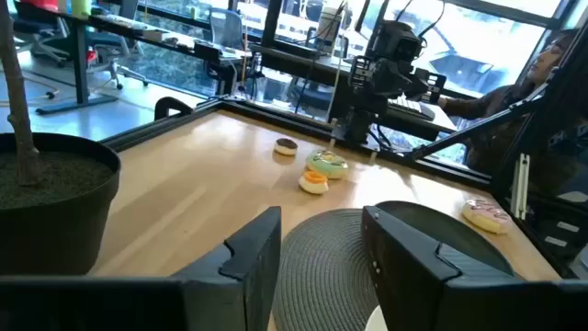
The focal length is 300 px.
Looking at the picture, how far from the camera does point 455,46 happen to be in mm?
3022

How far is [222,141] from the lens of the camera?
606 mm

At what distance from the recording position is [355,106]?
0.711m

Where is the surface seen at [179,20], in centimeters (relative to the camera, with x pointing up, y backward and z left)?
(149.7, -298.9, 118.5)

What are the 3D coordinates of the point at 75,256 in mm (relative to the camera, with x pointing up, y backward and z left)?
(-73, -242, 181)

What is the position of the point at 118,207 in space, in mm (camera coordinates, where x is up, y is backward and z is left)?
(-46, -351, 211)

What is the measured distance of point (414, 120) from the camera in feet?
3.214

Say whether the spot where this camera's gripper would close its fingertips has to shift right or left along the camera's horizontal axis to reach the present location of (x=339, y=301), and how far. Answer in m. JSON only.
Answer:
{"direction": "right", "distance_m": 0.033}

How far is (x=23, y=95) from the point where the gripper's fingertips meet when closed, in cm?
21.7

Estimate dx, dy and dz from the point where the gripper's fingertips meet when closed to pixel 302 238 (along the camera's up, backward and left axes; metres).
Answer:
(-0.070, -0.272, 0.002)

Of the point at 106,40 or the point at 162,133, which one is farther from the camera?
the point at 106,40

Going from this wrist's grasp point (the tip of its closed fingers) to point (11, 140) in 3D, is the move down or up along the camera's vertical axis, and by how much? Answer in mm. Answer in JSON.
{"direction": "up", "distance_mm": 43}

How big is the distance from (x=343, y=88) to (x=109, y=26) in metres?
1.673

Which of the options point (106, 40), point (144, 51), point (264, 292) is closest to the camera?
point (264, 292)

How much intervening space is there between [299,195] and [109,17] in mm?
2197

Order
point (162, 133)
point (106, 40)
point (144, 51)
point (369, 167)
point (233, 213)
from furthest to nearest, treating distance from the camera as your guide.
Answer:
point (144, 51), point (106, 40), point (369, 167), point (162, 133), point (233, 213)

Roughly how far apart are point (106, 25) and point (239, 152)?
185.6 cm

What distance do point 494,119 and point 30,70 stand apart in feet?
12.483

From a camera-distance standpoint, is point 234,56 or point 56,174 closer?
point 56,174

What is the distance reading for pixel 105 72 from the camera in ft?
10.362

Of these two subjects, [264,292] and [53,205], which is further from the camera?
[53,205]

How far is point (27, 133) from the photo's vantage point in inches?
8.12

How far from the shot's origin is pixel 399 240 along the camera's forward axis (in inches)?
3.04

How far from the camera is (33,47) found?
2638 mm

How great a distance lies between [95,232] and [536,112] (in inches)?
32.25

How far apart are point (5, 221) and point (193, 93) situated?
3312 millimetres

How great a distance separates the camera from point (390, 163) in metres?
0.740
